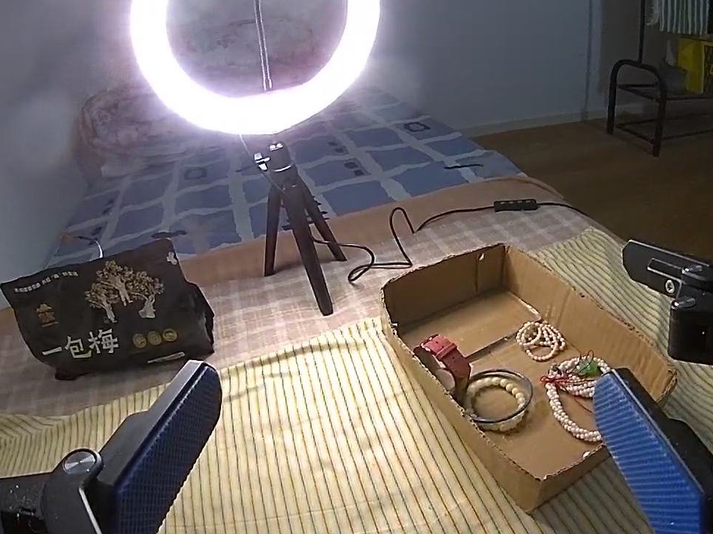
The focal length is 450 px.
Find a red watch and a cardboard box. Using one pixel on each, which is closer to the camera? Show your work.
Red watch: pixel (436, 351), depth ~ 37.6 cm
Cardboard box: pixel (473, 298), depth ~ 51.7 cm
Compare the depths: 37.6 < 51.7
Answer: red watch
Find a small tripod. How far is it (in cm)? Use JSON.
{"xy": [289, 192], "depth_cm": 51.0}
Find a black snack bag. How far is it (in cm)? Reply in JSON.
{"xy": [117, 311], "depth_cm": 42.0}
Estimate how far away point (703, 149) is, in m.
1.819
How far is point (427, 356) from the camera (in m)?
0.404
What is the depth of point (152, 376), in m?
0.438
